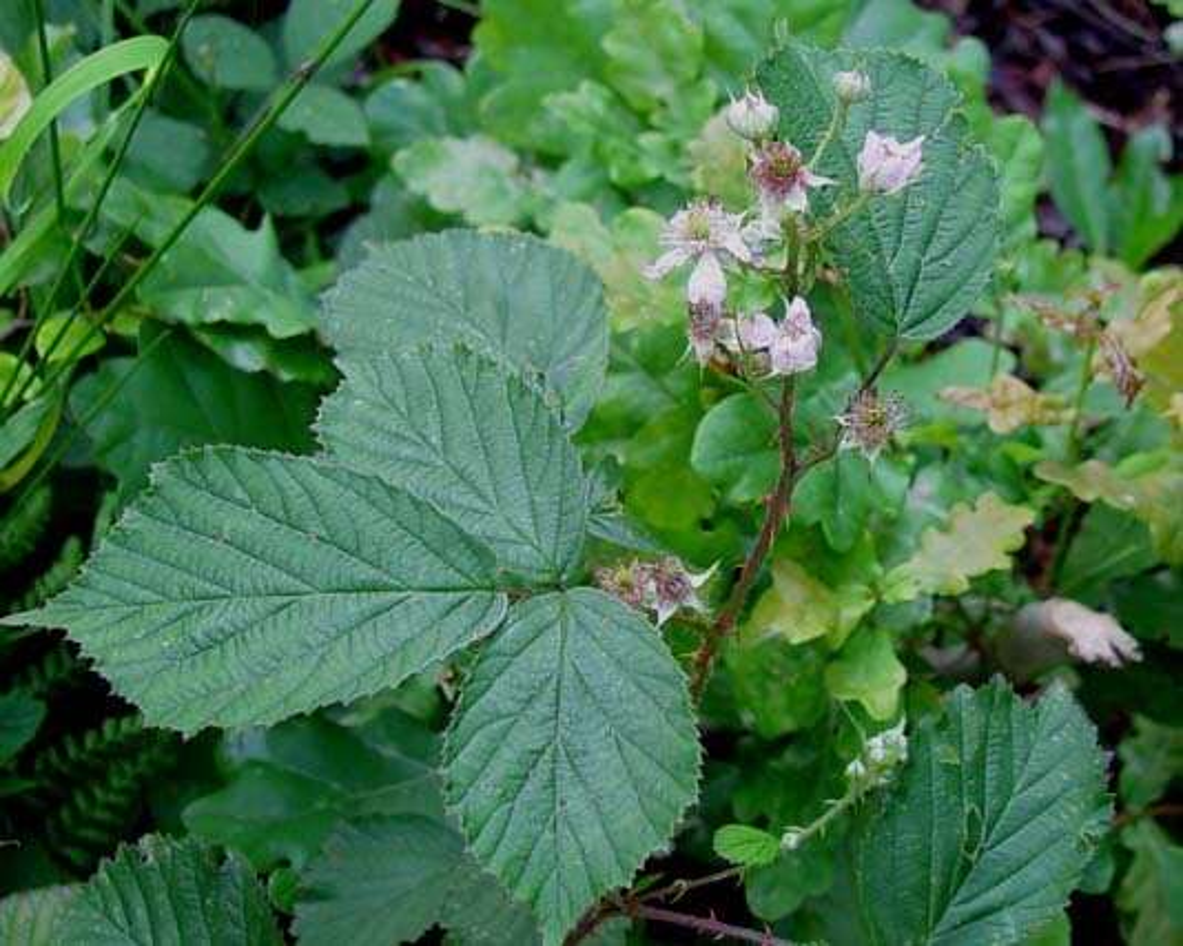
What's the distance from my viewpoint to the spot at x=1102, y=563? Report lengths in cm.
64 cm
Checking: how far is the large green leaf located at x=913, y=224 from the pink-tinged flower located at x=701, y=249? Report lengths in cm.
5 cm
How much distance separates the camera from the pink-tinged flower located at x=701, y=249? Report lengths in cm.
48 cm
